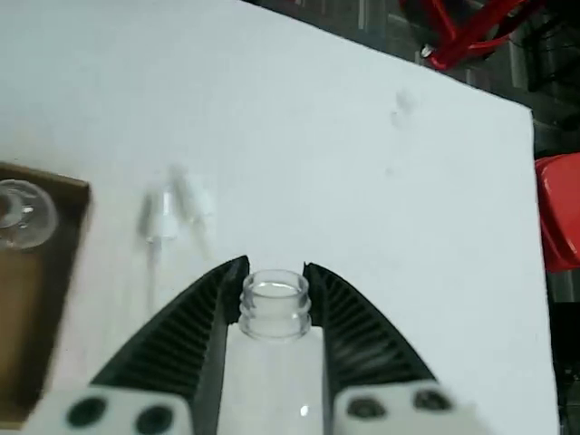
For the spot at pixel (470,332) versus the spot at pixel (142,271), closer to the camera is the spot at pixel (142,271).
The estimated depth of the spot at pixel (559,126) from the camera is 1727 millimeters.
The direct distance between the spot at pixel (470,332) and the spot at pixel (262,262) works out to 247 millimeters.
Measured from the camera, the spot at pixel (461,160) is 509 millimeters away.
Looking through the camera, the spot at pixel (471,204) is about 498 millimeters away.
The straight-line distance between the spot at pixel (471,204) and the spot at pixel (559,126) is 1578 millimeters.
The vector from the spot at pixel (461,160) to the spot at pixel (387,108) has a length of 115 millimeters.
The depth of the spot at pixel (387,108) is 487 millimeters.
